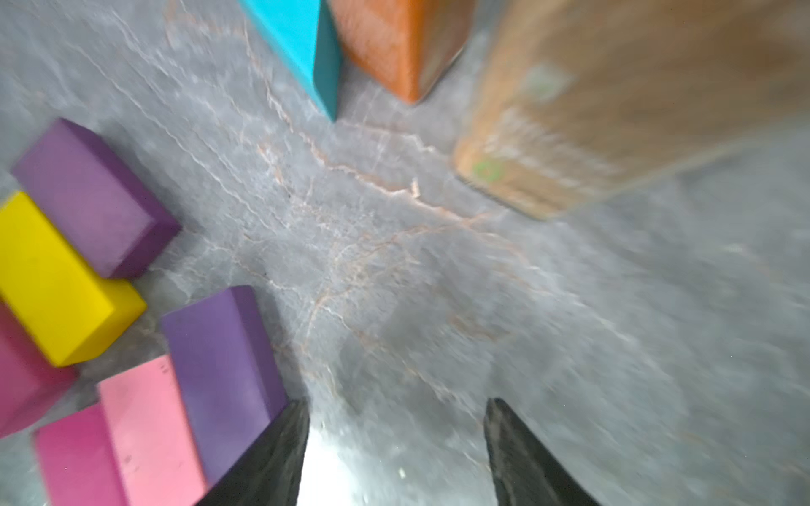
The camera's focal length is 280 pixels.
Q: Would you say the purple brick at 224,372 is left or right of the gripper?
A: Left, I think.
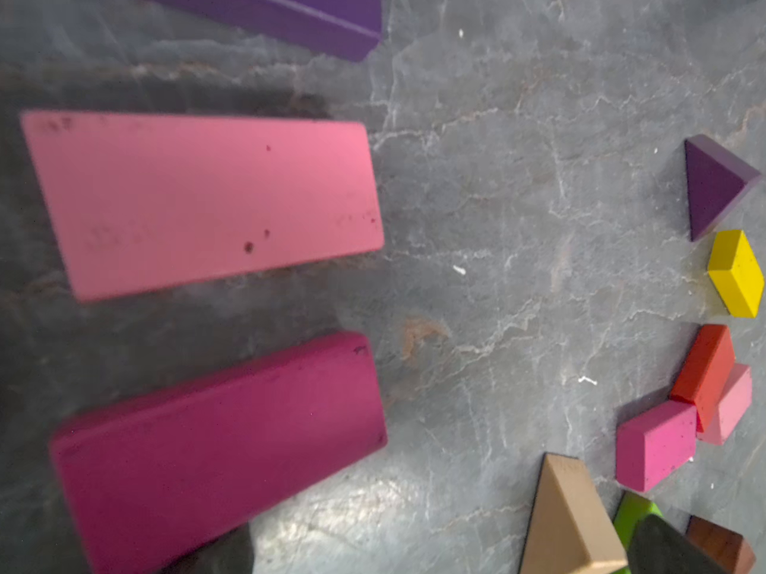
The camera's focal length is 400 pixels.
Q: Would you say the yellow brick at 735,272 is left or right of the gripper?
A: Right, I think.
